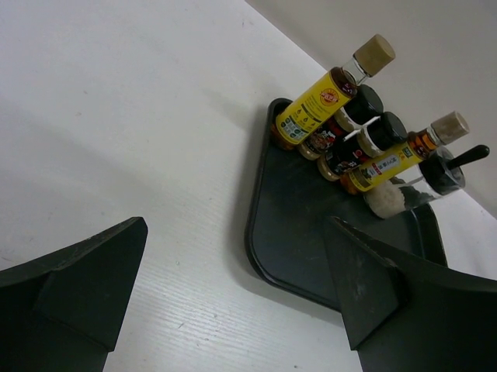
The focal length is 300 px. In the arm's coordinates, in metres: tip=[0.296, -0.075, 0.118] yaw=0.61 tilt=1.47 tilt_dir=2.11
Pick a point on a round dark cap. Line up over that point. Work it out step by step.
Round dark cap: at (365, 106)
Going straight down, the gripper lands at: (154, 276)
Gap right in the picture ~ 0.158 m
Gap up in the picture ~ 0.180 m
Picture right, in the arm's axes = (cos(yaw), sin(yaw)) = (cos(0.61), sin(0.61)) = (0.820, 0.573)
Picture up, in the arm's axes = (-sin(yaw), cos(yaw)) = (-0.573, 0.820)
Move = gap right * picture right + gap up * picture up = 0.158 * (0.820, 0.573) + 0.180 * (-0.573, 0.820) = (0.026, 0.238) m
Target = tip + move = (0.296, -0.075) + (0.026, 0.238) = (0.322, 0.163) m
Distance to move = sqrt(0.026**2 + 0.238**2) = 0.239 m
Lined up already (within 0.02 m)? 0.239 >= 0.02, so no
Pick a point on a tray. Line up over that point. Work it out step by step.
Tray: at (293, 199)
Going straight down, the gripper lands at: (154, 276)
Gap right in the picture ~ 0.144 m
Gap up in the picture ~ 0.112 m
Picture right, in the arm's axes = (cos(yaw), sin(yaw)) = (cos(0.61), sin(0.61)) = (0.820, 0.573)
Picture up, in the arm's axes = (-sin(yaw), cos(yaw)) = (-0.573, 0.820)
Move = gap right * picture right + gap up * picture up = 0.144 * (0.820, 0.573) + 0.112 * (-0.573, 0.820) = (0.054, 0.174) m
Target = tip + move = (0.296, -0.075) + (0.054, 0.174) = (0.350, 0.099) m
Distance to move = sqrt(0.054**2 + 0.174**2) = 0.182 m
Lined up already (within 0.02 m)? 0.182 >= 0.02, so no
